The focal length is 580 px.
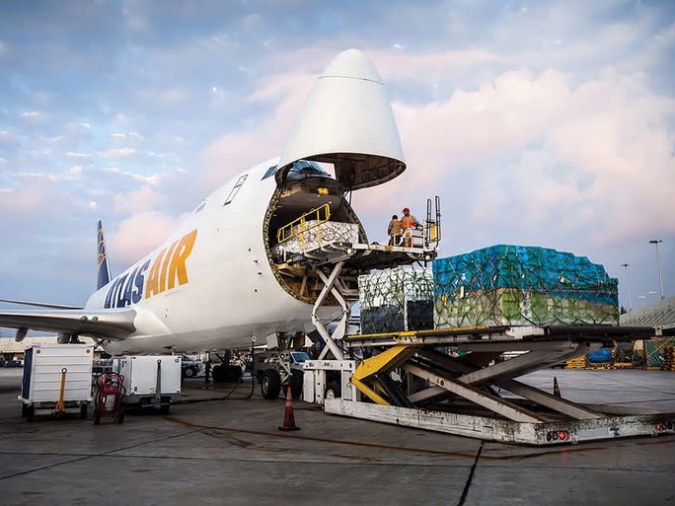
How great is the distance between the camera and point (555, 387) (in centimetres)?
1453

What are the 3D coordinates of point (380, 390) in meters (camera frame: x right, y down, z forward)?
(0.91, 2.92, 12.30)

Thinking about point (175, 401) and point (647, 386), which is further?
point (647, 386)

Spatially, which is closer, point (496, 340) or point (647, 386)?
point (496, 340)

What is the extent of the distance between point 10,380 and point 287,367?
2485cm

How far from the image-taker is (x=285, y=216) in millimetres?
17149

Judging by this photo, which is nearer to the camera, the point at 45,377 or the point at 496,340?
the point at 496,340

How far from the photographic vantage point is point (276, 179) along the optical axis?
49.1 ft

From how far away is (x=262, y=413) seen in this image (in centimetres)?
1349

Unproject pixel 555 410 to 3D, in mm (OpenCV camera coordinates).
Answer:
(3951, 2867, 10464)

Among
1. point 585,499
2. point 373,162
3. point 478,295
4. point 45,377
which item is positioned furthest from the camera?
point 373,162

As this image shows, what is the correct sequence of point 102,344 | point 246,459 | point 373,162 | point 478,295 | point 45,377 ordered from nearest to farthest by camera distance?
point 246,459 < point 478,295 < point 45,377 < point 373,162 < point 102,344

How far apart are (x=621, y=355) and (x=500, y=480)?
4857 centimetres

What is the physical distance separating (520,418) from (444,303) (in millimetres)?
2329

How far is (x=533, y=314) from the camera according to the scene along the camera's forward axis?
8.98 metres

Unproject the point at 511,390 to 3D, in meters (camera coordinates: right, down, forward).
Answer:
(3.28, 2.58, 10.85)

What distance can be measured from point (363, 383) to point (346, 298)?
3.24 m

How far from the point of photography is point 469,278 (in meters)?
9.68

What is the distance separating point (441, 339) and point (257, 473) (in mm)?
4308

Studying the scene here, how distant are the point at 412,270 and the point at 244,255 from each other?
5419 millimetres

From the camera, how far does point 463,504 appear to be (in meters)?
5.30

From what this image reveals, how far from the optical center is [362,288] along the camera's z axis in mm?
12833

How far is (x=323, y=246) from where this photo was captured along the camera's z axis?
43.8 feet
